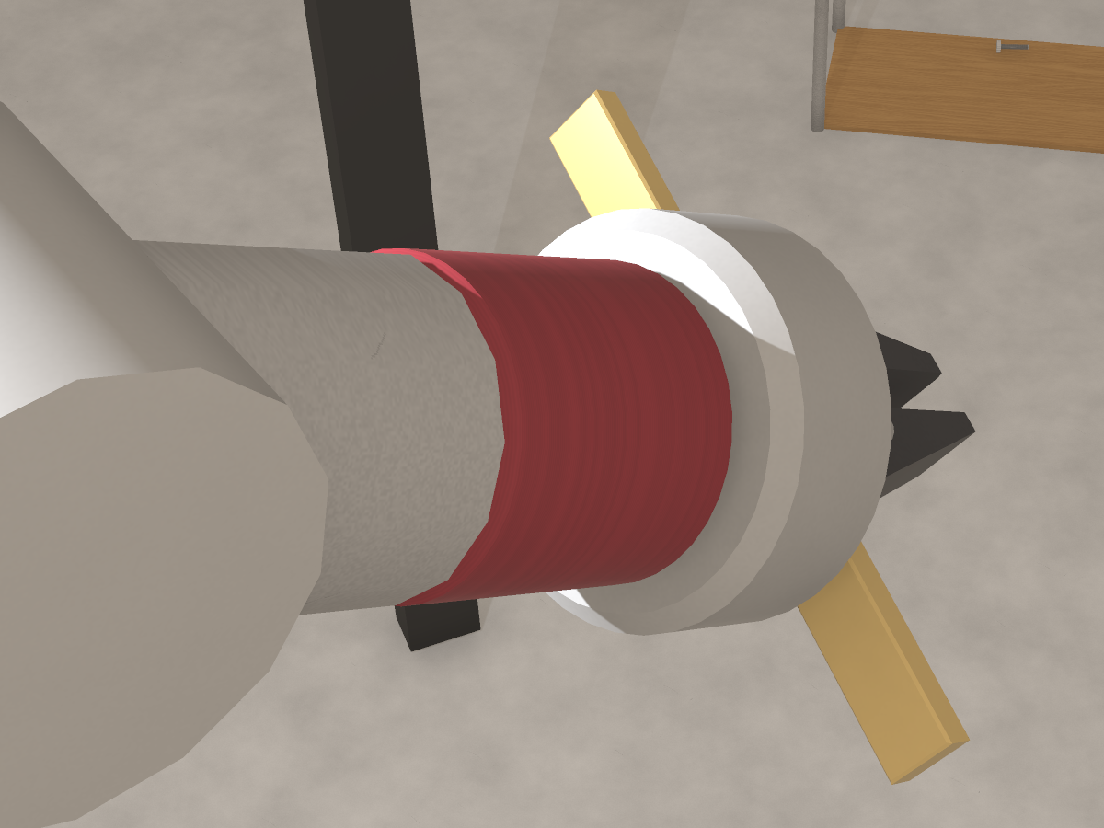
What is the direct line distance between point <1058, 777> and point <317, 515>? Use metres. 1.47 m
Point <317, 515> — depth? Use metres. 0.27 m
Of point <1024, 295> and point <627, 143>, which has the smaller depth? Point <627, 143>
